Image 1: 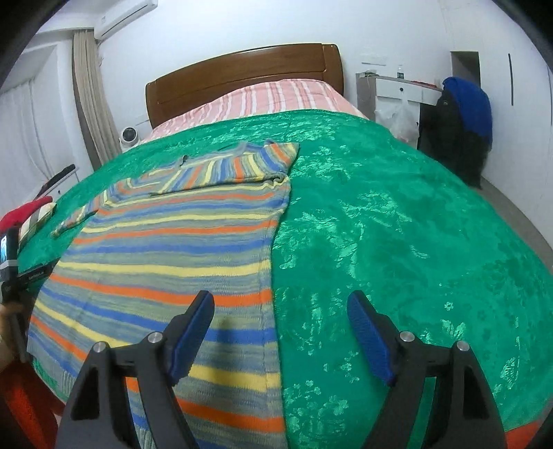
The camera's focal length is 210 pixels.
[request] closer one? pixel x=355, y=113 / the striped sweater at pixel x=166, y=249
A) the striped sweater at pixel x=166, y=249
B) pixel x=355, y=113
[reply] A
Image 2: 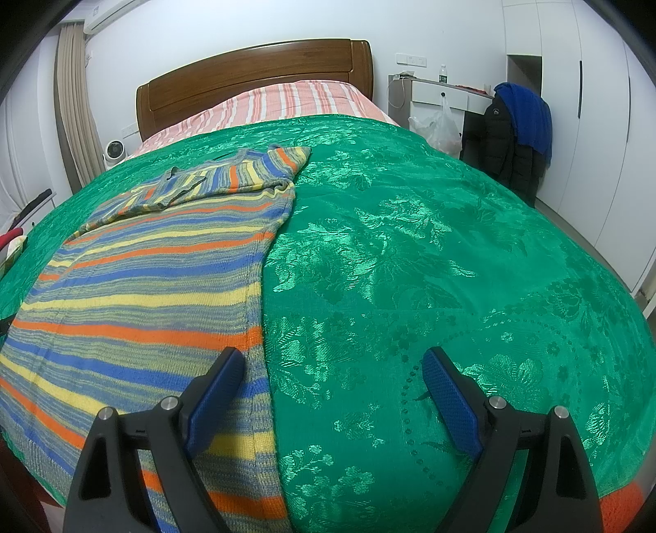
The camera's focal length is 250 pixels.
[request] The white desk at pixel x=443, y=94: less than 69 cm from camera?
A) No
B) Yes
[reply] A
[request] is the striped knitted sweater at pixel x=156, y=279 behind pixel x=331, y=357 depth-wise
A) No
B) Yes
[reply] B
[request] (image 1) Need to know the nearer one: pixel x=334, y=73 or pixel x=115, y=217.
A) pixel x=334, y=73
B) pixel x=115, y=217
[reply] B
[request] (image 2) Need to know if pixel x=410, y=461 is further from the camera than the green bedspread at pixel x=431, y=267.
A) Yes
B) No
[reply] B
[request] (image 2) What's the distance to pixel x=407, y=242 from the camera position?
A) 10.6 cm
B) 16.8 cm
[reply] B
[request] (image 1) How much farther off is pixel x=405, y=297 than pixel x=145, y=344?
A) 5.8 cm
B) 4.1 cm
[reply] A
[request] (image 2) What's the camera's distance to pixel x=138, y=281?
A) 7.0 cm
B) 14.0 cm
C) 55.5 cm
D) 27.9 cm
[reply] B
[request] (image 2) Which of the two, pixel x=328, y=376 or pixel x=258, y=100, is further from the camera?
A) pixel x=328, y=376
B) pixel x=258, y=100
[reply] B
